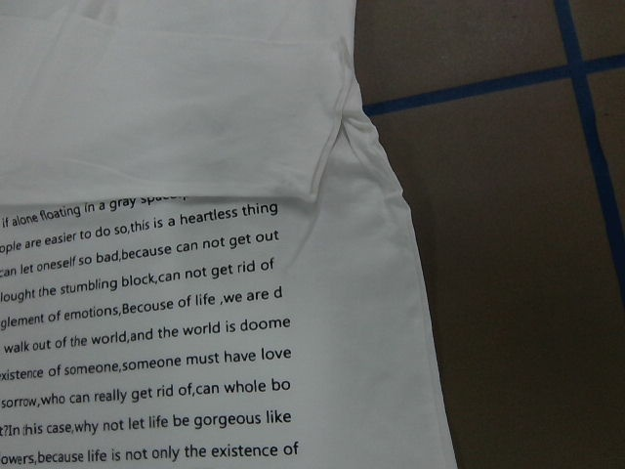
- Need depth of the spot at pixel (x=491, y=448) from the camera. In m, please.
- 0.295 m
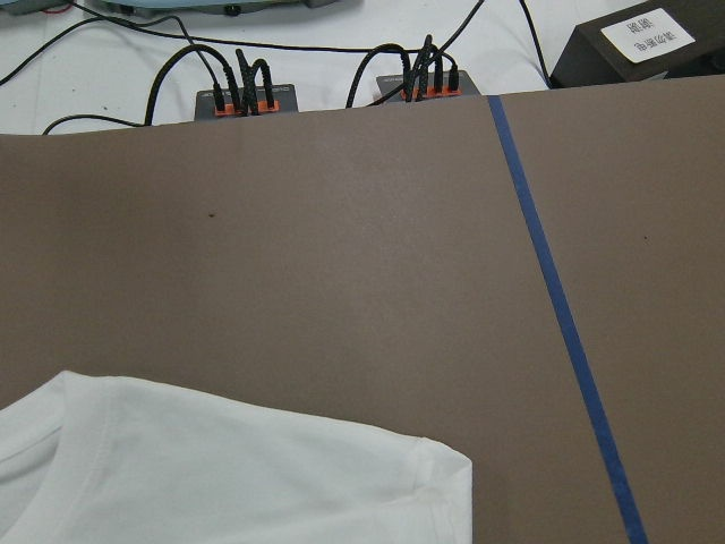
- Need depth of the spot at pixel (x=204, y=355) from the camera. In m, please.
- 0.307 m
